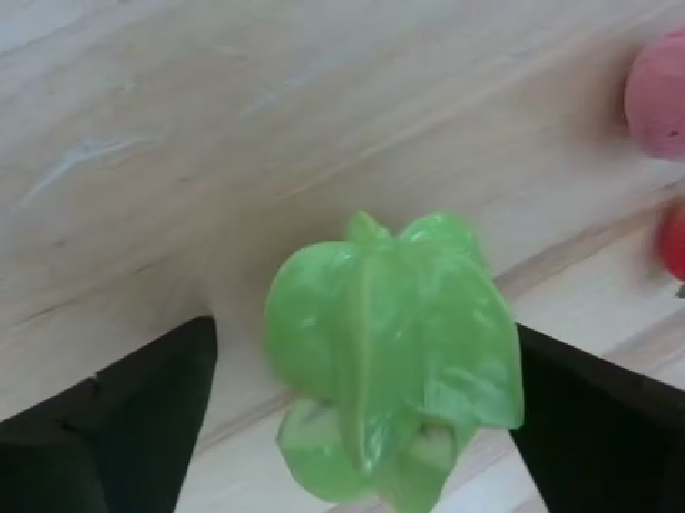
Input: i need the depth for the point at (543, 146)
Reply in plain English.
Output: Along the camera's viewing axis, the point at (543, 146) is 4.7 inches out.
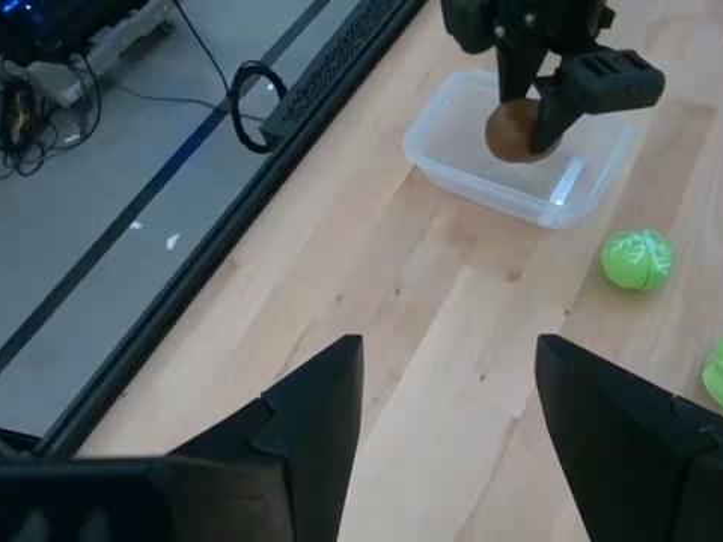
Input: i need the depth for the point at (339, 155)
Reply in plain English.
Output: Along the camera's viewing axis, the point at (339, 155) is 19.7 inches out.
